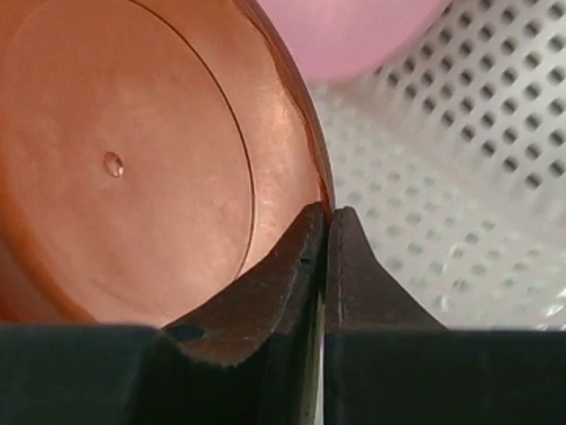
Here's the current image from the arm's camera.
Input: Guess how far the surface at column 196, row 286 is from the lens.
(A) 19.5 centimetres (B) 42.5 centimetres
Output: (A) 19.5 centimetres
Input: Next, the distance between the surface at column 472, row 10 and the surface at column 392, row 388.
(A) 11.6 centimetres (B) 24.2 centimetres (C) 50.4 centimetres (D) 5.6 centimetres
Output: (B) 24.2 centimetres
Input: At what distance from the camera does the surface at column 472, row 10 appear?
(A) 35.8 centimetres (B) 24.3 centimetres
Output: (B) 24.3 centimetres
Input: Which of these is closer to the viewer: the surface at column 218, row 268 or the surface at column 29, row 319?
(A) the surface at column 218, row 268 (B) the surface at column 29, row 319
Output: (A) the surface at column 218, row 268
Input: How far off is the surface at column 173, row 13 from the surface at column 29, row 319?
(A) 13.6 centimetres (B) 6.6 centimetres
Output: (A) 13.6 centimetres
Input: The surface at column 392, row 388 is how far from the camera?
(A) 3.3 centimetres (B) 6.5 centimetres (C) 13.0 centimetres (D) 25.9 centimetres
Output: (A) 3.3 centimetres
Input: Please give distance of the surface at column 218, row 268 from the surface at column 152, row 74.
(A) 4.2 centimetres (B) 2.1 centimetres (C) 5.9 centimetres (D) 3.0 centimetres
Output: (C) 5.9 centimetres
